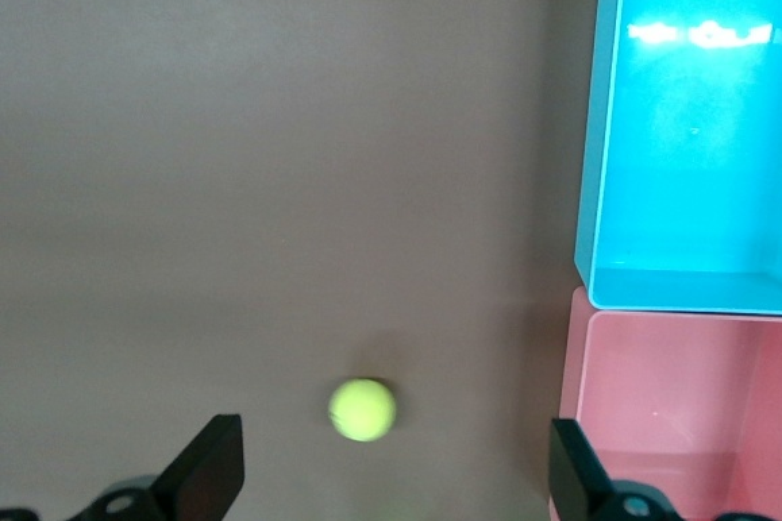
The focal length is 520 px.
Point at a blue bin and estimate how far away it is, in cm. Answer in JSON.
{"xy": [721, 204], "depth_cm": 56.3}
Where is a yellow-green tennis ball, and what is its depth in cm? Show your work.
Pixel: (361, 402)
Edge pixels: (330, 410), (395, 410)
Apparent size = 395 - 330 = 65 px
Physical size: about 7.5 cm
Depth = focal length * physical size / apparent size = 520 * 7.5 / 65 = 60.0 cm
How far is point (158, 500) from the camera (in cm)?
11.3
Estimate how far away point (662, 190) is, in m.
0.562
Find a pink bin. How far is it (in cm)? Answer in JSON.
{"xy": [700, 406], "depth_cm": 62.1}
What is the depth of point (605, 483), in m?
0.115
